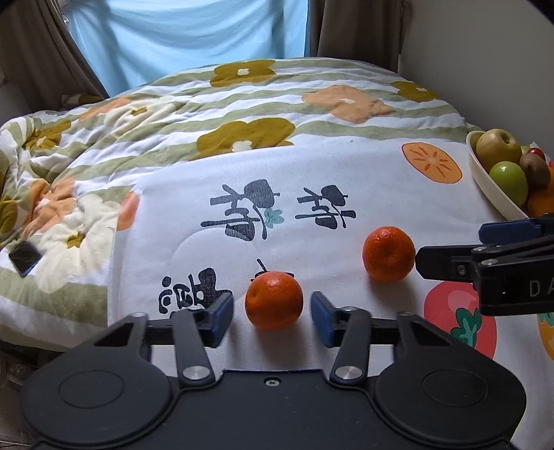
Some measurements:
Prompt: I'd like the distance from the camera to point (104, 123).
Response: 0.707 m

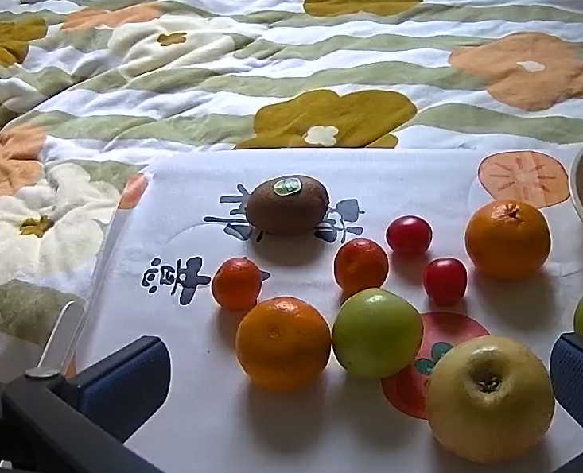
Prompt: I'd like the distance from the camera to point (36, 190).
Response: 0.906 m

